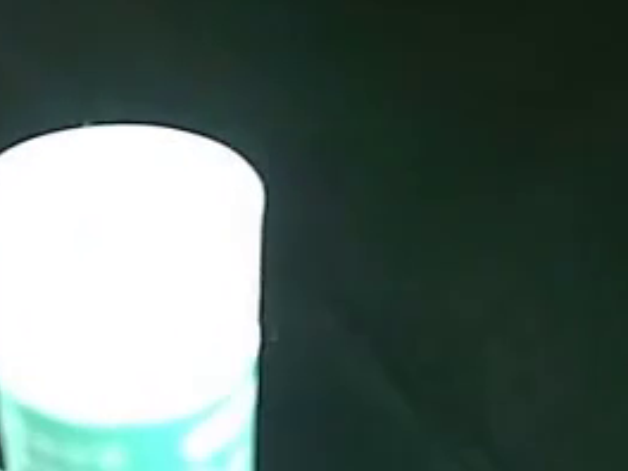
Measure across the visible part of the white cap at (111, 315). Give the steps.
Real span: about 2.7 cm
Endpoints: (111, 124), (111, 422)
Span in pixels = 422 - 124 = 298 px
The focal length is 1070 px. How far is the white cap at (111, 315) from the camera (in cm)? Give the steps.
Depth = focal length * real span / span in pixels = 1070 * 2.7 / 298 = 9.7 cm
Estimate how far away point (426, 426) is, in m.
0.34
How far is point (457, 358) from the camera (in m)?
0.35
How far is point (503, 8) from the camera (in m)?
0.41
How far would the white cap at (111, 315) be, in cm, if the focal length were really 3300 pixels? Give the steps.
Depth = focal length * real span / span in pixels = 3300 * 2.7 / 298 = 29.9 cm
